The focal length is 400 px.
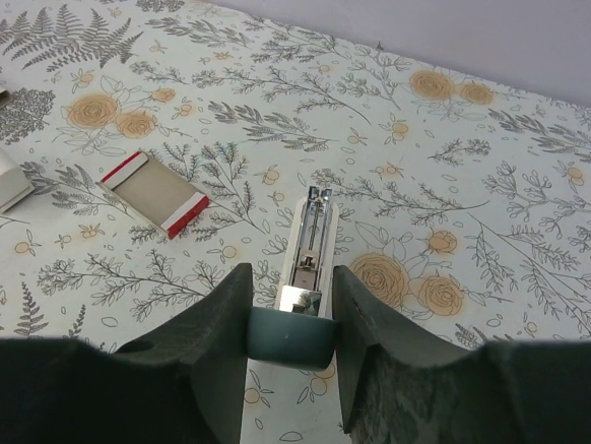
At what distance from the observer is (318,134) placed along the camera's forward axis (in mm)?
318

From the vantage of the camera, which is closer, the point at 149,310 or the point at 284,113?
the point at 149,310

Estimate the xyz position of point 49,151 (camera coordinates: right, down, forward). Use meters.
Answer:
(-0.187, -0.053, 0.298)

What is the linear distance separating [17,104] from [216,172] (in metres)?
0.183

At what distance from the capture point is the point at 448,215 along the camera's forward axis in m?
0.282

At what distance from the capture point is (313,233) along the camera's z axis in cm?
16.4

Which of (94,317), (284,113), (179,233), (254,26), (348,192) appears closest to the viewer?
(94,317)

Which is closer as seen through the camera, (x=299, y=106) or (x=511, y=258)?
(x=511, y=258)

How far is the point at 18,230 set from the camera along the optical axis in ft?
0.858

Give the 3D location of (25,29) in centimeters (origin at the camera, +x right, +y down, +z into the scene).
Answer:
(-25.7, -18.3, 37.6)

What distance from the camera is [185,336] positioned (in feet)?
0.267

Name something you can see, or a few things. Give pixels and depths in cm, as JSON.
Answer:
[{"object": "flat tan box", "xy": [155, 189], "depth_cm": 28.0}]

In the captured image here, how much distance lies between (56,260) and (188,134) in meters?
0.131

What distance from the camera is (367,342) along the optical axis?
0.079m

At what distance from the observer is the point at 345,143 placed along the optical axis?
314mm

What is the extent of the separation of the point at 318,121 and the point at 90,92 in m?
0.194

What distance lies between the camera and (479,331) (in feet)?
0.780
